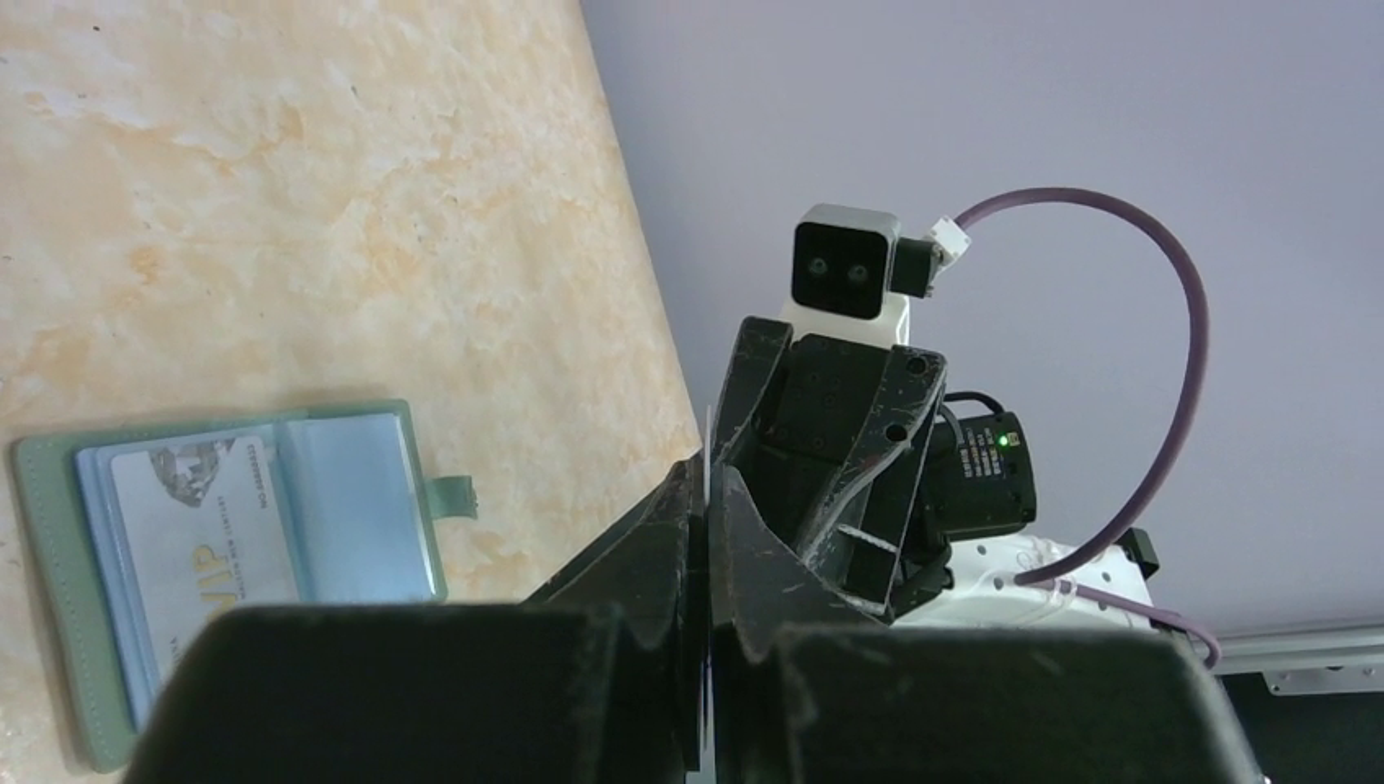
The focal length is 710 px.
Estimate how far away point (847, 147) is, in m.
0.714
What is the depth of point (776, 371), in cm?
28.7
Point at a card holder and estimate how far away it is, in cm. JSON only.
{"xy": [333, 474], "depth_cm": 30.3}
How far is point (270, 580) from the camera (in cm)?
26.6
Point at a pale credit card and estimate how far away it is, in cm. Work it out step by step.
Location: (195, 489)
Opposite edges: (135, 569), (282, 535)
Span in the image = sqrt((282 - 135)^2 + (569 - 535)^2) = 151 px
Real span ≈ 5.0 cm
Depth = focal length * real span / span in the image = 710 * 5.0 / 151 = 23.5 cm
